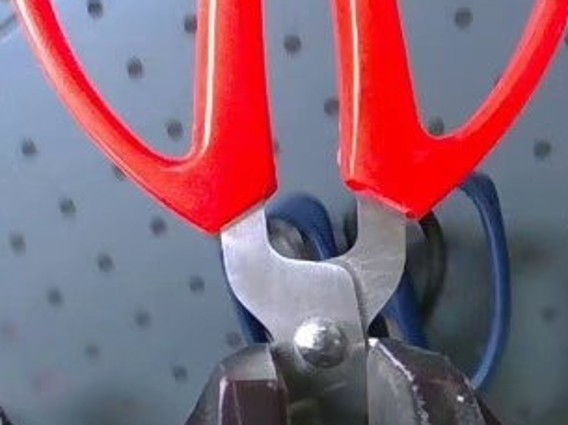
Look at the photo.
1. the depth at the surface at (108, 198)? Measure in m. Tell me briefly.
The surface at (108, 198) appears at a camera distance of 0.257 m.
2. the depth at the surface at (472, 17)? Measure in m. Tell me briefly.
The surface at (472, 17) appears at a camera distance of 0.235 m.
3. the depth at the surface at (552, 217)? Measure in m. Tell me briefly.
The surface at (552, 217) appears at a camera distance of 0.237 m.
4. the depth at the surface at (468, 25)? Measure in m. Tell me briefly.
The surface at (468, 25) appears at a camera distance of 0.235 m.
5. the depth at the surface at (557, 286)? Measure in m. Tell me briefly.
The surface at (557, 286) appears at a camera distance of 0.239 m.
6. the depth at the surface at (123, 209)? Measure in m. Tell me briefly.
The surface at (123, 209) appears at a camera distance of 0.256 m.
